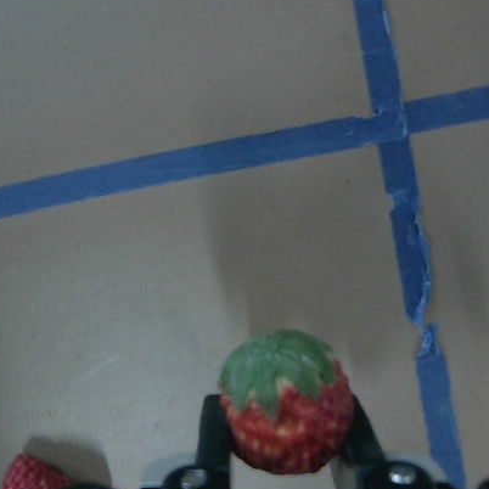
Say how far the tool tip is from the red strawberry near (286, 398).
(1) 4 centimeters
(2) 2 centimeters
1
